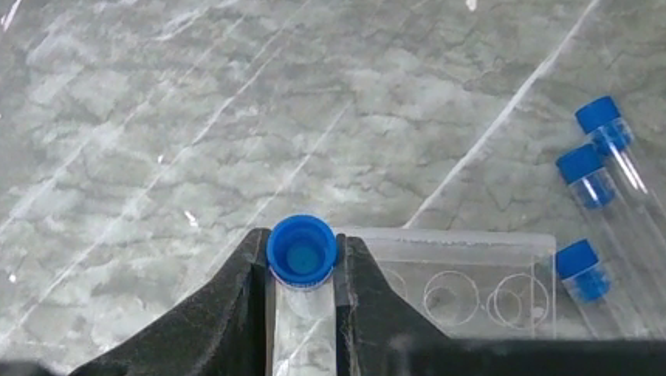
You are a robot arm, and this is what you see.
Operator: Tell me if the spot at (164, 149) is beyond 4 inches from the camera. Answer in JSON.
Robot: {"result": true}
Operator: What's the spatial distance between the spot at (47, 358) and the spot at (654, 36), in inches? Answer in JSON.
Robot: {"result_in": 9.1}
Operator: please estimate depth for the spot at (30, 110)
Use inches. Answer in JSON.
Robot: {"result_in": 9.5}
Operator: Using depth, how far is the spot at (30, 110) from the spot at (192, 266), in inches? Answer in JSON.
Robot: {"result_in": 3.3}
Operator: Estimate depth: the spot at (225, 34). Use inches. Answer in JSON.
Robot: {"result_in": 9.5}
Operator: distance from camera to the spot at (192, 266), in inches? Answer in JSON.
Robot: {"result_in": 8.8}
